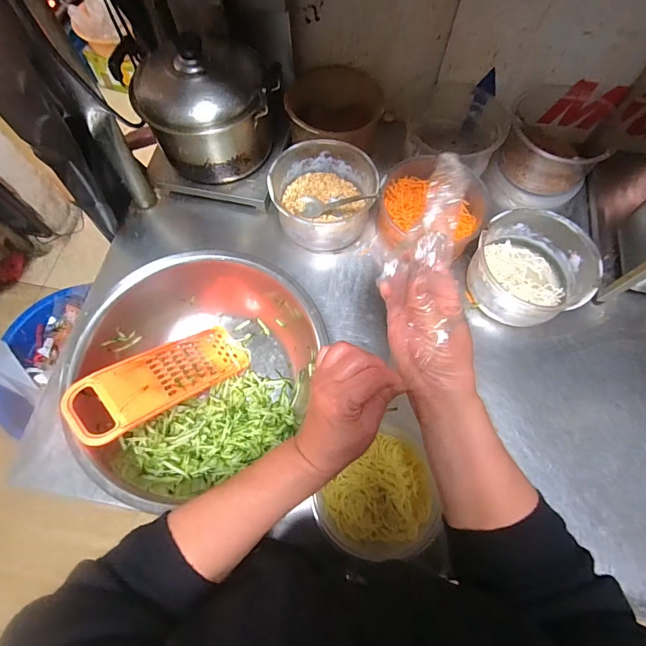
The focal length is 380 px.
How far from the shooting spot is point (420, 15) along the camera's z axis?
0.62 meters

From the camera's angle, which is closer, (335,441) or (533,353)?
(335,441)

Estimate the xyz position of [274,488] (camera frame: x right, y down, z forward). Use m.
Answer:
(-0.041, 0.140, 0.325)

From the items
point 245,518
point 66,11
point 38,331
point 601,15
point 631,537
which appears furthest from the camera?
point 66,11

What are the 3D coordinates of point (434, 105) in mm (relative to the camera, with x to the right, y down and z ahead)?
(214, -420, 738)

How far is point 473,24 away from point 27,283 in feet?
5.70

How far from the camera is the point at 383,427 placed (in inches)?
20.67

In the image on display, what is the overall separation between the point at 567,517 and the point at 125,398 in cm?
61.6

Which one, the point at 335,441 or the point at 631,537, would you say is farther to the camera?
the point at 631,537

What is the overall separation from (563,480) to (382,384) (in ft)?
1.32

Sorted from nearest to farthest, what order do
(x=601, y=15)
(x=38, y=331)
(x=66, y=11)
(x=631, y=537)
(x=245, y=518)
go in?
(x=245, y=518), (x=631, y=537), (x=601, y=15), (x=38, y=331), (x=66, y=11)

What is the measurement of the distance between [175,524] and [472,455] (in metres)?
0.25

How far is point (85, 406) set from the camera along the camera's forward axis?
0.48m

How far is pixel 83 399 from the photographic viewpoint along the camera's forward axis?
1.564 ft

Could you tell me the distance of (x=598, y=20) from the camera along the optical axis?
582 millimetres

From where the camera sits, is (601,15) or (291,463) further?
(601,15)

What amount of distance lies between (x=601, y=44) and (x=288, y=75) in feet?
1.68

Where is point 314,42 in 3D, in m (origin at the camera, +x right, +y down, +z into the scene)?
(-0.016, -0.509, 0.694)

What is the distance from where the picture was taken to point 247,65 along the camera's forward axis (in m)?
0.62

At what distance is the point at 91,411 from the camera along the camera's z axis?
0.48 meters

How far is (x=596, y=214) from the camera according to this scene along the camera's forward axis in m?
0.70

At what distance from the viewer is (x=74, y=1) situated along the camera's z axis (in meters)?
1.76

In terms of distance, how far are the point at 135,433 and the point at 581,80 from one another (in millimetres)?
918
